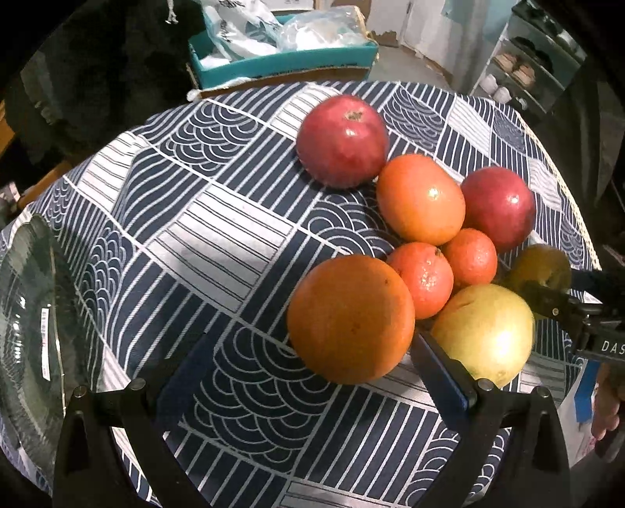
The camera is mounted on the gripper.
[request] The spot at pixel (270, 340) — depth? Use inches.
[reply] 5.2 in.
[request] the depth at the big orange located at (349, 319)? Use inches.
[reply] That's 3.7 in.
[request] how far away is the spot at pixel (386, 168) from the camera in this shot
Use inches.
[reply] Maybe 5.4 in.
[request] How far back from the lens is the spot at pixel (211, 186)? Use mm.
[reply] Close to 160 mm.
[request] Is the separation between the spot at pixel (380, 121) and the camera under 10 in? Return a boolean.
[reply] true
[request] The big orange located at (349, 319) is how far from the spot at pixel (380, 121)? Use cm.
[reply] I get 13.1 cm.
